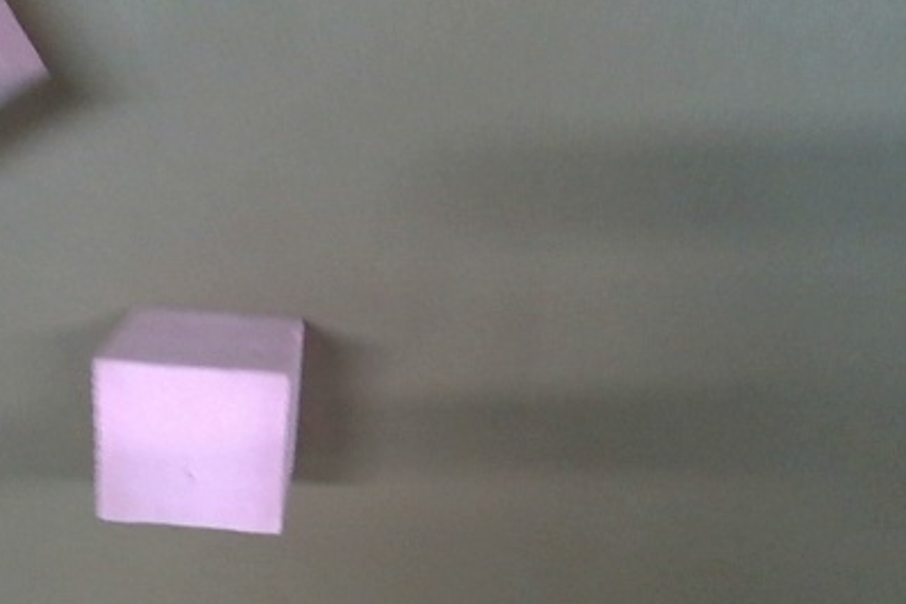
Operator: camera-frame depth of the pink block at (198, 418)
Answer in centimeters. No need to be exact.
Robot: About 28cm from the camera.
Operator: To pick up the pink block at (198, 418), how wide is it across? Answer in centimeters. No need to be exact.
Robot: Approximately 7cm.
